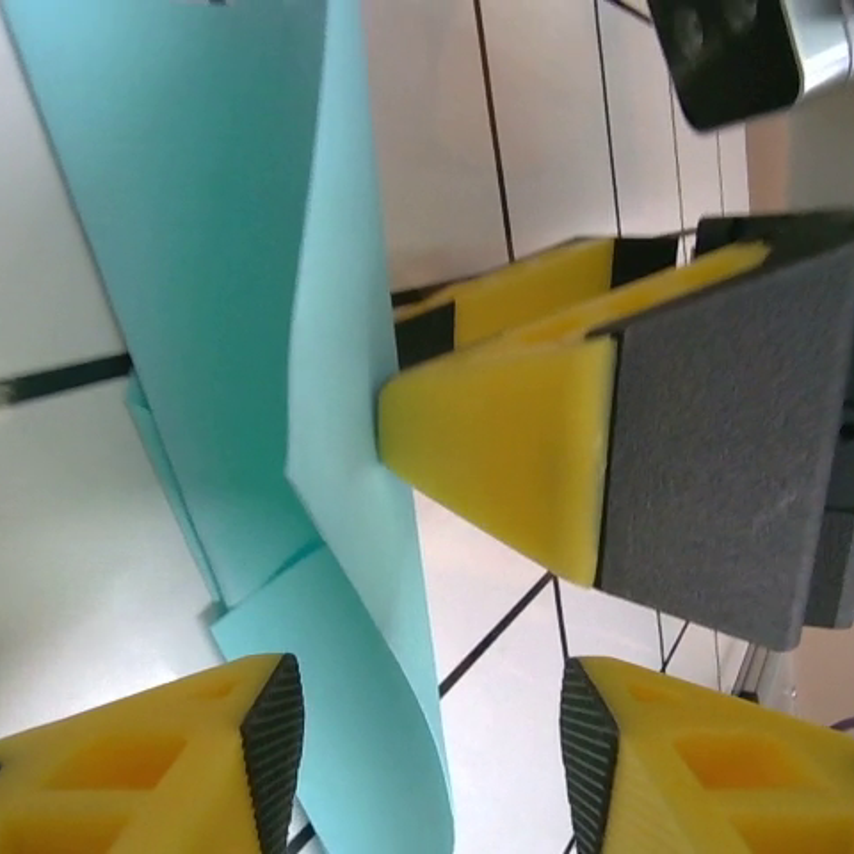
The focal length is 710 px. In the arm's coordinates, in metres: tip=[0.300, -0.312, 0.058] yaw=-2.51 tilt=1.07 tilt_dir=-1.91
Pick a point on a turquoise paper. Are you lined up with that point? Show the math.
Turquoise paper: pixel (209, 125)
Going straight down, the gripper lands at: (193, 637)
Offset right in the image ~ 0.000 m
Offset up in the image ~ 0.089 m
Image right, in the arm's axes = (cos(yaw), sin(yaw)) = (cos(-2.51), sin(-2.51)) = (-0.807, -0.590)
Image up, in the arm's axes = (-sin(yaw), cos(yaw)) = (0.590, -0.807)
Move = offset right * image right + offset up * image up = 0.000 * (-0.807, -0.590) + 0.089 * (0.590, -0.807) = (0.053, -0.072) m
New position = tip + move = (0.300, -0.312) + (0.053, -0.072) = (0.353, -0.384) m
Length of the move = sqrt(0.053**2 + (-0.072)**2) = 0.089 m
Lined up (within 0.02 m)? 0.089 >= 0.02, so no
